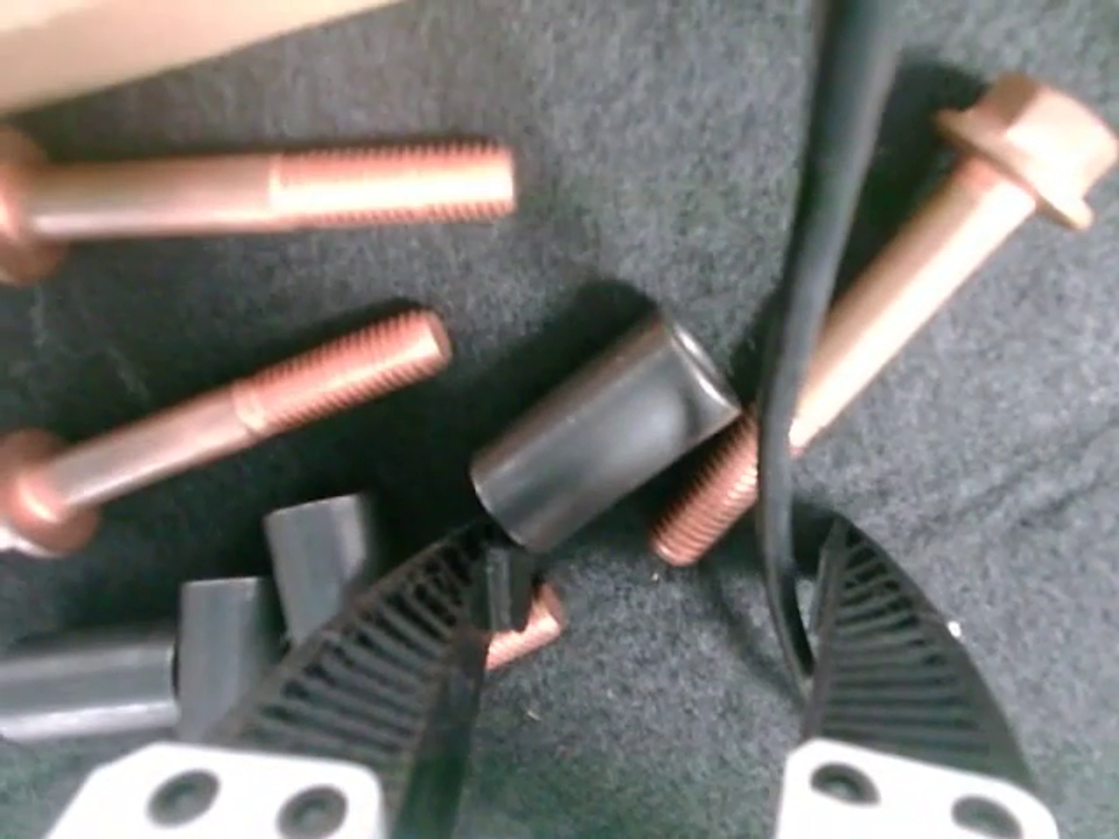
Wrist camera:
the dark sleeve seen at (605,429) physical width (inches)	0.7
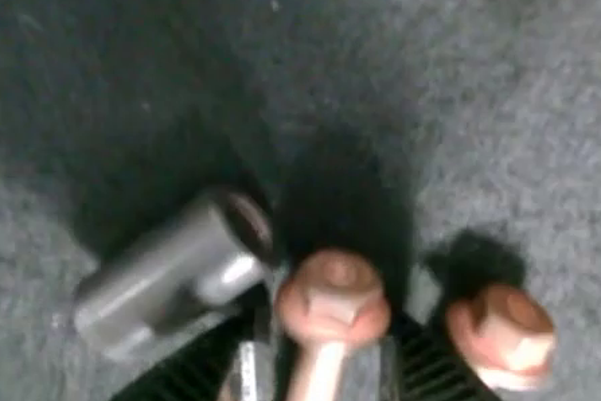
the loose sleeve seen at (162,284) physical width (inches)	0.7
